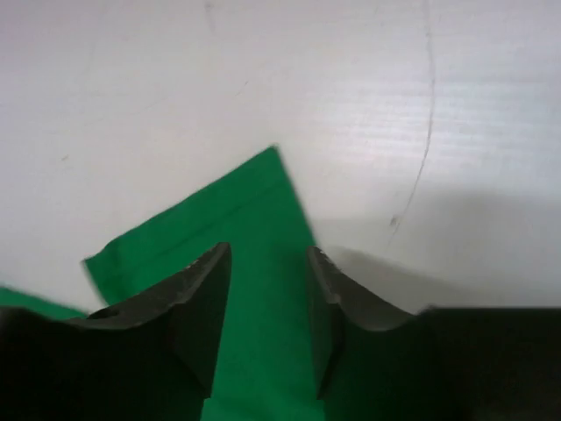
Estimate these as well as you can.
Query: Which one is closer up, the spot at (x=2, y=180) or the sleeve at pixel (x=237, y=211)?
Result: the sleeve at pixel (x=237, y=211)
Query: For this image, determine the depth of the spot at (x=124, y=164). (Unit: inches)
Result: approximately 9 in
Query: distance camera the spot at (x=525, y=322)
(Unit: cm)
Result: approximately 3 cm
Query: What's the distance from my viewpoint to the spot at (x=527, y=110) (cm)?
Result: approximately 13 cm
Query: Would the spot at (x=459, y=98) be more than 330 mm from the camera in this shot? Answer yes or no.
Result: no
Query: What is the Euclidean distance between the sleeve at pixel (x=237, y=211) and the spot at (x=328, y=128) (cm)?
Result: approximately 7 cm
